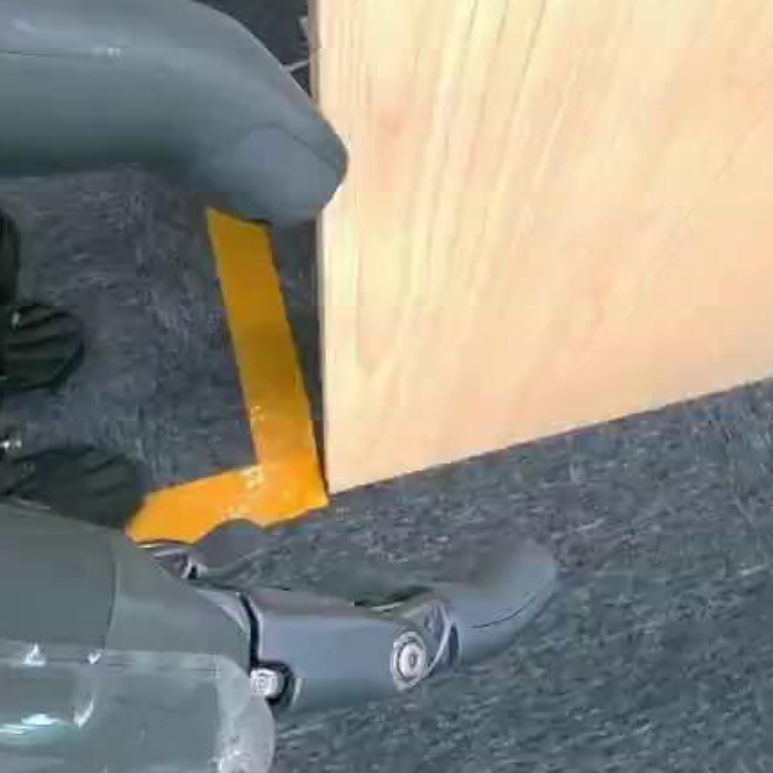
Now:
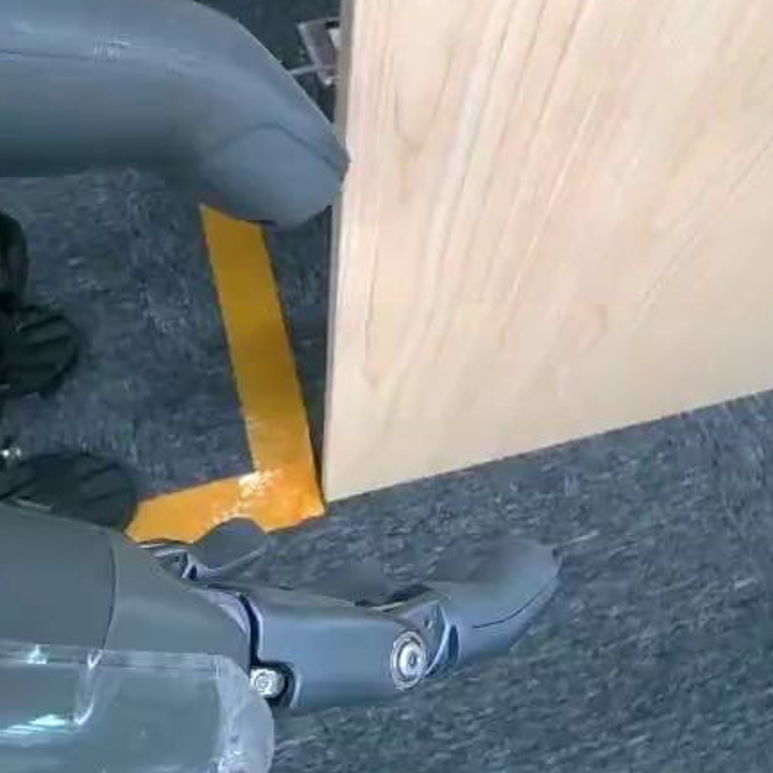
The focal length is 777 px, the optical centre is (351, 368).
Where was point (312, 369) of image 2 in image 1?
[312, 361]
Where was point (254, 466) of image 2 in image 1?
[258, 458]
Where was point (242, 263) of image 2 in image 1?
[245, 258]
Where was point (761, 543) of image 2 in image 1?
[769, 530]
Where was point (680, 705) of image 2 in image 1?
[687, 694]
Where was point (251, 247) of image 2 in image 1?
[253, 244]
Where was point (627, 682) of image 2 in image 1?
[633, 671]
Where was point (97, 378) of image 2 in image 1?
[102, 373]
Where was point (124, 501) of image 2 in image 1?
[128, 496]
